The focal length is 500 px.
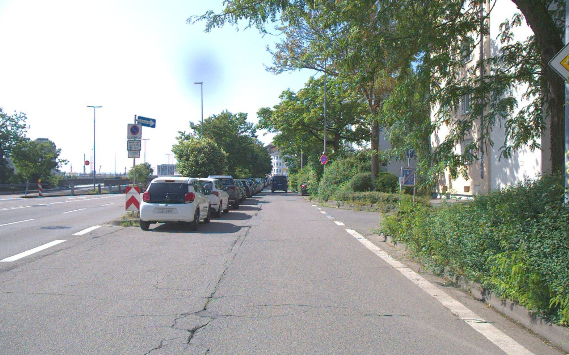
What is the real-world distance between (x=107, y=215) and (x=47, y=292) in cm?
1409

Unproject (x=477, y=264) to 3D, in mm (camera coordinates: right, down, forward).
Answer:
(2710, 1164, 6974)

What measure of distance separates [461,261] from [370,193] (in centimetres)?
1820

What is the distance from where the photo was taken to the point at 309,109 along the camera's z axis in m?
38.4

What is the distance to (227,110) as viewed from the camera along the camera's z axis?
54.8 meters

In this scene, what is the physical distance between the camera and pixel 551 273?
4.97 m

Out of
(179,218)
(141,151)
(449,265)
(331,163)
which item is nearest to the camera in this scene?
(449,265)

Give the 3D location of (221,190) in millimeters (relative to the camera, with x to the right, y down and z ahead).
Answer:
(-2479, 487, 19609)

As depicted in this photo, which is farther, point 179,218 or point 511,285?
point 179,218

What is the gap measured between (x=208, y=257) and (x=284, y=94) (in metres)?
32.1

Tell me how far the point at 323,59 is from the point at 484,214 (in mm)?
5428

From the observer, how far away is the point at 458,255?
293 inches

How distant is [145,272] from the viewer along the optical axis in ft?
26.4

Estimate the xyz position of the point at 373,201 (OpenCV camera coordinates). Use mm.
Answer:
(4450, 1168, 25043)

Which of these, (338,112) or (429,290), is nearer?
(429,290)

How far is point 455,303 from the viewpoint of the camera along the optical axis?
615 centimetres

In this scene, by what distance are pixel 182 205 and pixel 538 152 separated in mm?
15550

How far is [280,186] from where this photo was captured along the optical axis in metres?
57.0

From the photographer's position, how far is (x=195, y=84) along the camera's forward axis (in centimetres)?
4780

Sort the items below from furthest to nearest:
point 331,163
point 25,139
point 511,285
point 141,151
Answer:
point 25,139, point 331,163, point 141,151, point 511,285

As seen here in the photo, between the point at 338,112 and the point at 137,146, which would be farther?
the point at 338,112

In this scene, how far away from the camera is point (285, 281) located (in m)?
7.49

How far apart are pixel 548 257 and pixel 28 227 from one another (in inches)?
573
